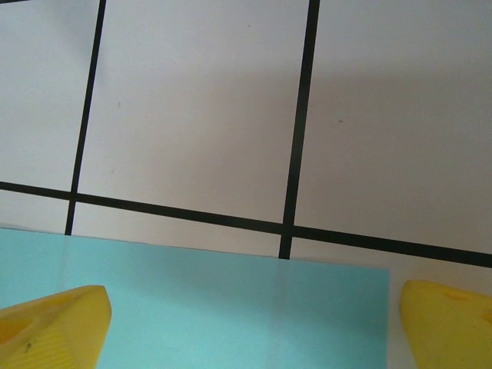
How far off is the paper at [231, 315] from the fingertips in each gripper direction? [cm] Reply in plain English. The fingertips will meet the paper at [231, 315] after a gripper-frame move of 1 cm left, 2 cm down and 1 cm forward.
